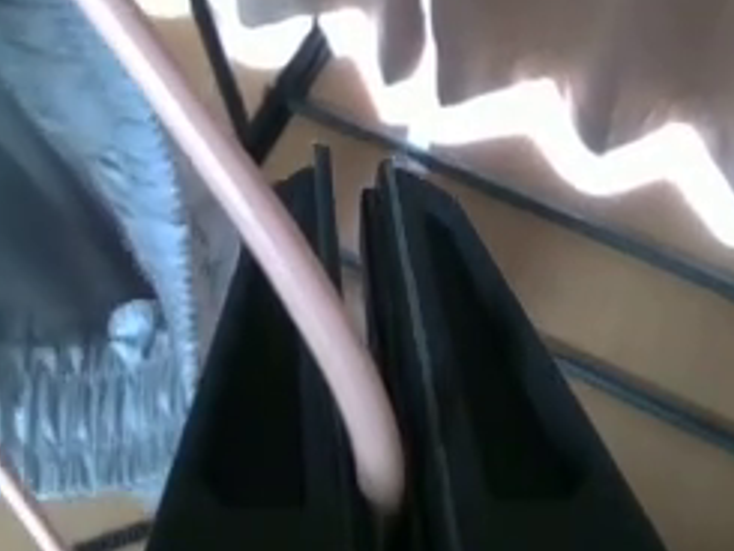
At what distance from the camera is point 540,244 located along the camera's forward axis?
1112 millimetres

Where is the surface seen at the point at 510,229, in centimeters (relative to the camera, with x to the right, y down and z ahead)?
(15.9, -5.4, 112.2)

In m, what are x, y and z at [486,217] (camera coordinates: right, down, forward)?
(0.134, -0.068, 1.131)

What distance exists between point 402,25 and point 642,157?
30.8 cm

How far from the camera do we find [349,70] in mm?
1196

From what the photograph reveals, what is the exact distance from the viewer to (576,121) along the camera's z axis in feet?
3.722

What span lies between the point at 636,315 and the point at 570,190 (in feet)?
0.520

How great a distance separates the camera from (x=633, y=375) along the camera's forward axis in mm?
1053

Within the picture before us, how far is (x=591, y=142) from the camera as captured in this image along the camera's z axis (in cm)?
113.0

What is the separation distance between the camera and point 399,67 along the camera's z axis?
1.165m

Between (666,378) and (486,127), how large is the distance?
345 mm

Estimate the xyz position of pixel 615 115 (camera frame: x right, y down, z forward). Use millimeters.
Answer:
(270, -177, 1097)

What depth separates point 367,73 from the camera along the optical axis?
46.88 inches

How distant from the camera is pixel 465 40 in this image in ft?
3.564

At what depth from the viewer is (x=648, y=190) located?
1115mm
